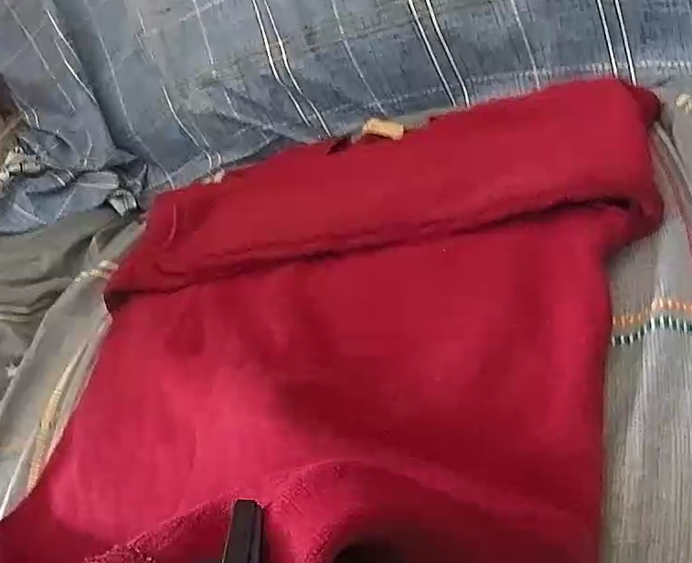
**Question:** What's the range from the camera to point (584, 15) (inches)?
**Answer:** 15.1 in.

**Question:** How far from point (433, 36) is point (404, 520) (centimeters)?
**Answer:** 43.2 cm.

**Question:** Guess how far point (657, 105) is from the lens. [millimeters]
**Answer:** 308 mm.

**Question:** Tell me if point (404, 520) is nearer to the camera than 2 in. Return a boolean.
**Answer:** False

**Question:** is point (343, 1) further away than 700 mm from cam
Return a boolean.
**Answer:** False

